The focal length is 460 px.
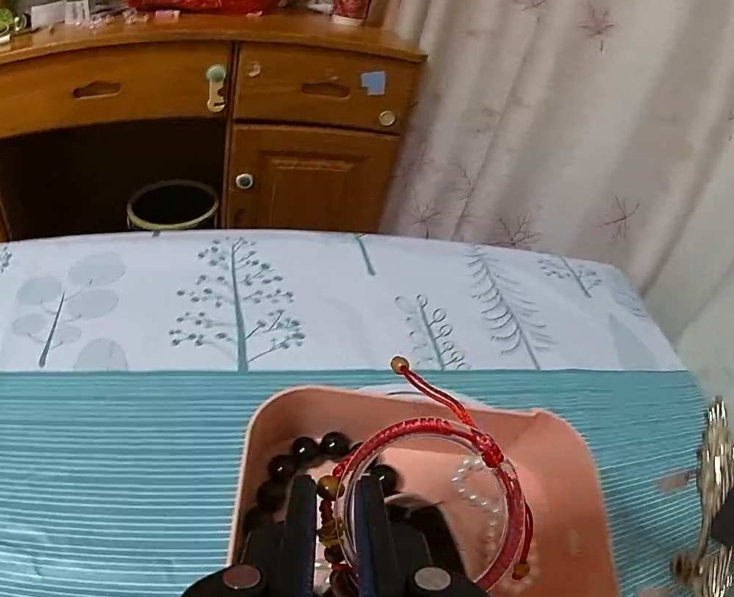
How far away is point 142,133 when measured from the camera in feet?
2.710

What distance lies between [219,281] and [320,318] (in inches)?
3.00

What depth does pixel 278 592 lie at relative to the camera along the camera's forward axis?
0.069m

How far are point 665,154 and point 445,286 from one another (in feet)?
1.097

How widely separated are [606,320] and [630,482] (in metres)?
0.173

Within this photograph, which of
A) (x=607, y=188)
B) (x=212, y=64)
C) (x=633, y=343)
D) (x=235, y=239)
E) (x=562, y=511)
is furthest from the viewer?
(x=212, y=64)

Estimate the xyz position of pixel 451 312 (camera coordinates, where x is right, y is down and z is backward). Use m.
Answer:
(0.063, 0.010, -0.337)

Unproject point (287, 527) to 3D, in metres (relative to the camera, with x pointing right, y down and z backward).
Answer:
(-0.017, 0.049, -0.089)

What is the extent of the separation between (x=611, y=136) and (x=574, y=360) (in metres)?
0.343

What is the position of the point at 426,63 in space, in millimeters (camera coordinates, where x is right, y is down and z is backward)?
(121, -459, -793)

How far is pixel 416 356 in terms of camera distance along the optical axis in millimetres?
297

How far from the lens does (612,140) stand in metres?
0.501

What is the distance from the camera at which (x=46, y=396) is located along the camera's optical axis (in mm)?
209

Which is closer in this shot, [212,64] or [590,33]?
[590,33]

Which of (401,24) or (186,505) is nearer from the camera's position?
(186,505)

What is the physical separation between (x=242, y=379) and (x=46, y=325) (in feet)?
0.462

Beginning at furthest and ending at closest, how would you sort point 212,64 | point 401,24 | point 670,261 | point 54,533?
point 401,24 > point 212,64 > point 670,261 > point 54,533

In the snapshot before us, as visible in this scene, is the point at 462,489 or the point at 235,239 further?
the point at 235,239

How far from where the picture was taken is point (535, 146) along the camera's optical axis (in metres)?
0.581

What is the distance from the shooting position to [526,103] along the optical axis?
549mm

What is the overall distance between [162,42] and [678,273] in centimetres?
82.6

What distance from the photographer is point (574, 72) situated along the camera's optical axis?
50.3cm

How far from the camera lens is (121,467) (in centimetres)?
19.3
